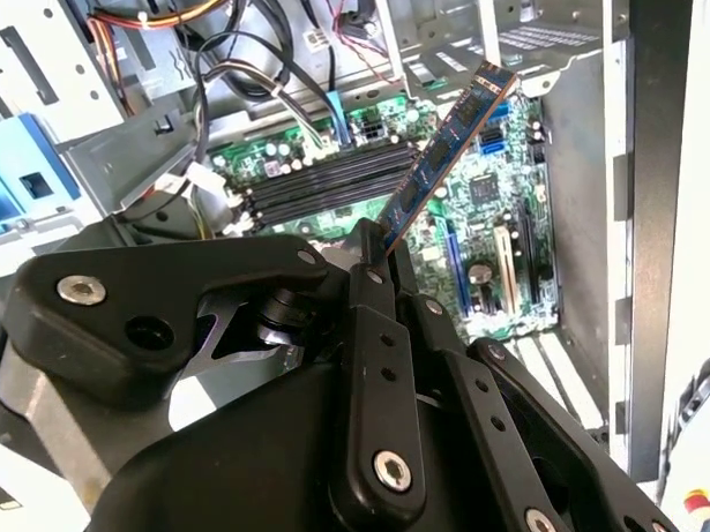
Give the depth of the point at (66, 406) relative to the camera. 6.5 centimetres
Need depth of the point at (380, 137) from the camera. 33.5 centimetres
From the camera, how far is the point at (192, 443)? 6.2 centimetres
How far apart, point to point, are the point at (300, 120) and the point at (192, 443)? 24.9 centimetres
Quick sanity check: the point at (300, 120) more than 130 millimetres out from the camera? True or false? true
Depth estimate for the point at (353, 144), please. 33.1 centimetres
